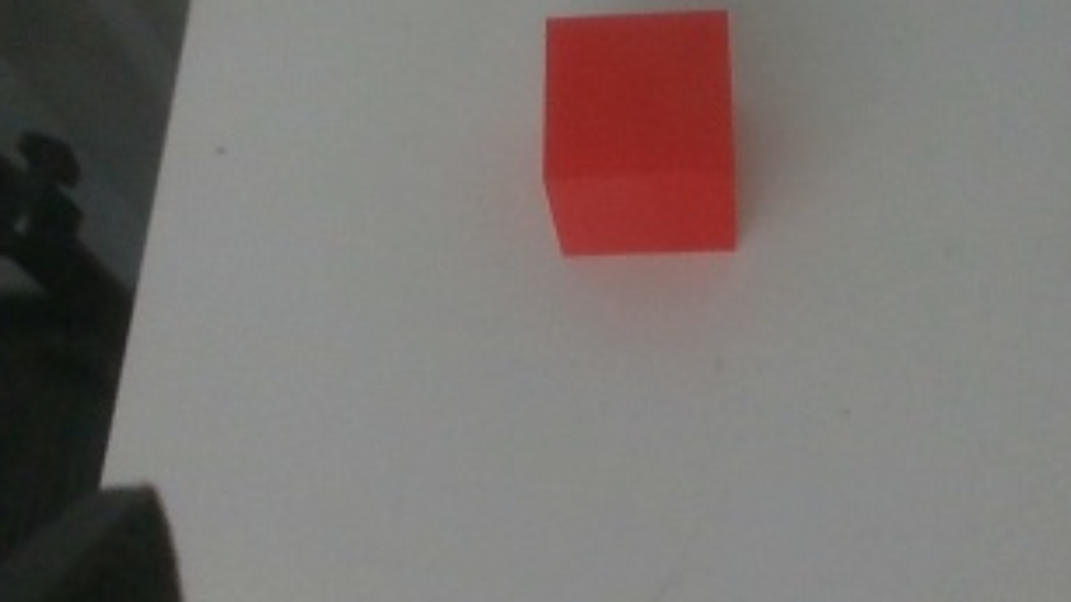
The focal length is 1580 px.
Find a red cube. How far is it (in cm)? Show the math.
Pixel: (638, 141)
Edges: (633, 14), (642, 251)
Span in pixels = √((642 - 633)² + (251 - 14)²) = 237 px
True span ≈ 6.7 cm
Distance = focal length · true span / span in pixels = 1580 · 6.7 / 237 = 44.7 cm
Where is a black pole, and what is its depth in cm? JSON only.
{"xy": [8, 201], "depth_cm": 51.7}
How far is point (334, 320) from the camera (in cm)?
45.3
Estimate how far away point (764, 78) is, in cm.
48.1
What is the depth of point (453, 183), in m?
0.472
